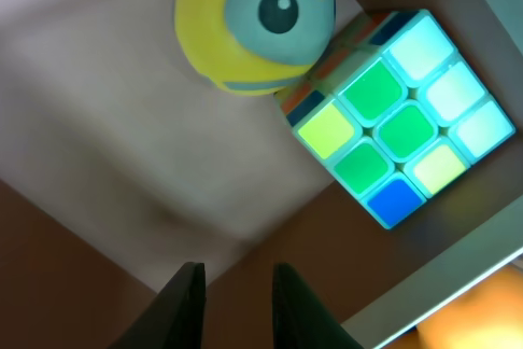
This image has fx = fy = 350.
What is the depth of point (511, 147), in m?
0.116
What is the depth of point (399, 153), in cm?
12.0
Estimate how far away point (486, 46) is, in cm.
9.7
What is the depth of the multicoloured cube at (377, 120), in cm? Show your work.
Physical span ≈ 5.4 cm
Edges: (322, 163), (460, 56)
Span in pixels = sqrt((460 - 322)^2 + (163 - 56)^2) = 175 px
Depth = focal length * physical span / span in pixels = 350 * 5.4 / 175 = 10.8 cm
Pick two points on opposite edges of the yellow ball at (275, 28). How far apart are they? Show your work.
Physical span ≈ 5.2 cm
Edges: (175, 28), (333, 28)
Span in pixels = 333 - 175 = 158 px
